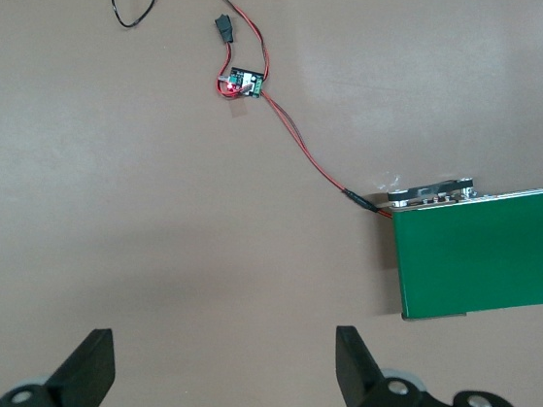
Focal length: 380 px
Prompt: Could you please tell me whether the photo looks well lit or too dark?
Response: Well lit

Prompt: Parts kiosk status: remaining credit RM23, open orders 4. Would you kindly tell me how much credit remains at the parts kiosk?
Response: The remaining credit is RM23.

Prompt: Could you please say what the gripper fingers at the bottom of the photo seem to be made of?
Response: They seem to be made of hard plastic.

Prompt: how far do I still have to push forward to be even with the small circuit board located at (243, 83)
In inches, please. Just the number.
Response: 15.8

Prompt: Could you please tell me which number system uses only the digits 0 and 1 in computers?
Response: Binary

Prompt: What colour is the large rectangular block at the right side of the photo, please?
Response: The large block is green.

